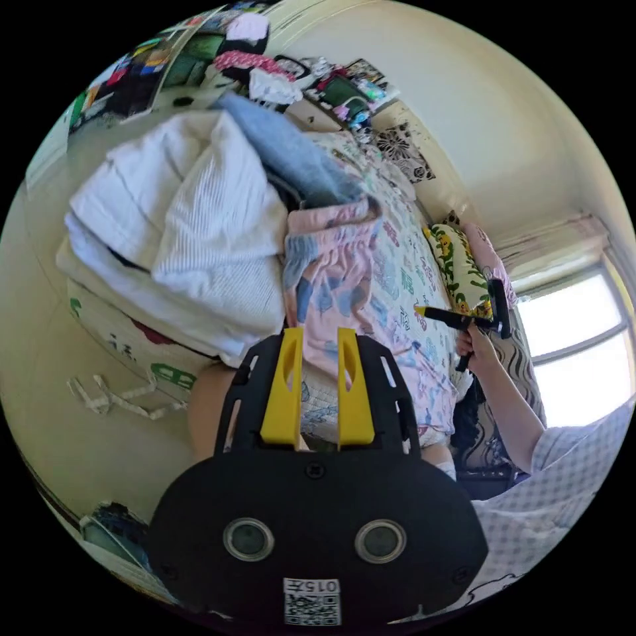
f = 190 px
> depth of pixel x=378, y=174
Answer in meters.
0.905 m
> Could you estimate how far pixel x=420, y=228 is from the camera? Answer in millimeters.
1106 mm
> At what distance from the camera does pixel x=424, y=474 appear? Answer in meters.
0.042 m
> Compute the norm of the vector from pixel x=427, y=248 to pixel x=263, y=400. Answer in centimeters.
134.8 cm
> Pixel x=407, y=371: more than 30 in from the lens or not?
nope
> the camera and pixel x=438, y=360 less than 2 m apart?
yep
